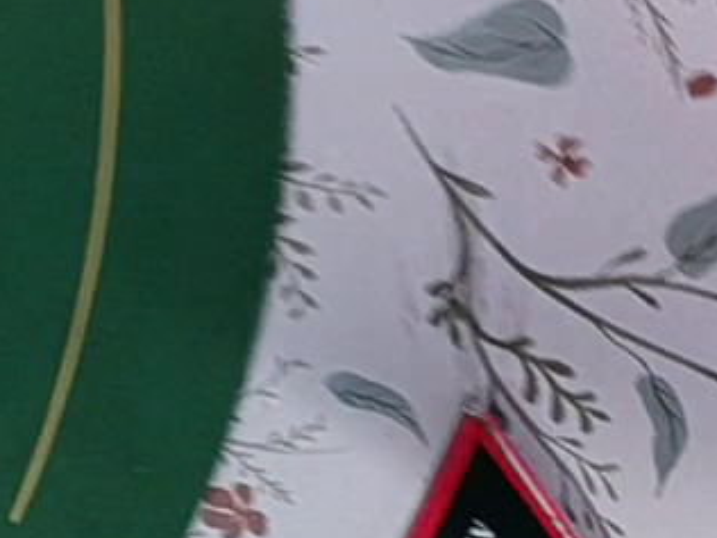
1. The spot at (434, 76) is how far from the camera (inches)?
Close to 6.1 in.
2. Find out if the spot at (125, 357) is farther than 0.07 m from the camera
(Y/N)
Y
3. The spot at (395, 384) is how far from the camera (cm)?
Roughly 15.8 cm from the viewpoint.
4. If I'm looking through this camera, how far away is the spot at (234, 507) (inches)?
I'd say 6.2 in.
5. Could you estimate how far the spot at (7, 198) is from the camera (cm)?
Around 15.1 cm.
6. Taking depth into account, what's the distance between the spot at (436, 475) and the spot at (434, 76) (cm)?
About 8.2 cm.
